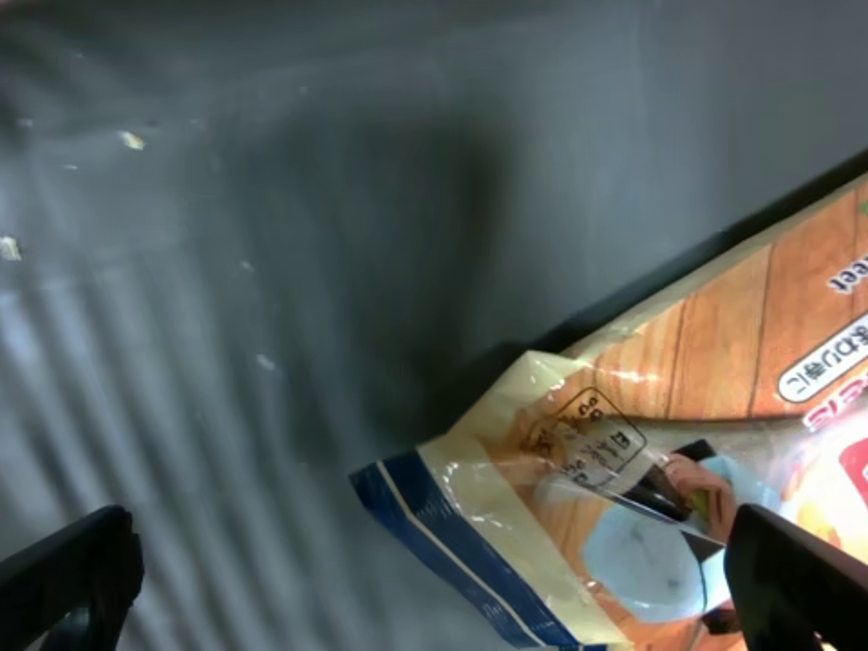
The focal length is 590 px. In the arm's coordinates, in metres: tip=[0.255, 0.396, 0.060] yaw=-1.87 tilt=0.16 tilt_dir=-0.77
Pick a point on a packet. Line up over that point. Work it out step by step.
Packet: pixel (863, 458)
Where the gripper would land: (415, 409)
Offset right in the picture ~ 0.089 m
Offset up in the picture ~ 0.001 m
Picture right, in the arm's axes = (cos(yaw), sin(yaw)) = (cos(-1.87), sin(-1.87)) = (-0.295, -0.956)
Picture up, in the arm's axes = (-sin(yaw), cos(yaw)) = (0.956, -0.295)
Move = offset right * picture right + offset up * picture up = 0.089 * (-0.295, -0.956) + 0.001 * (0.956, -0.295) = (-0.025, -0.085) m
New position = tip + move = (0.255, 0.396) + (-0.025, -0.085) = (0.230, 0.311) m
Length of the move = sqrt((-0.025)**2 + (-0.085)**2) = 0.089 m
Lined up already (within 0.02 m)? 0.089 >= 0.02, so no
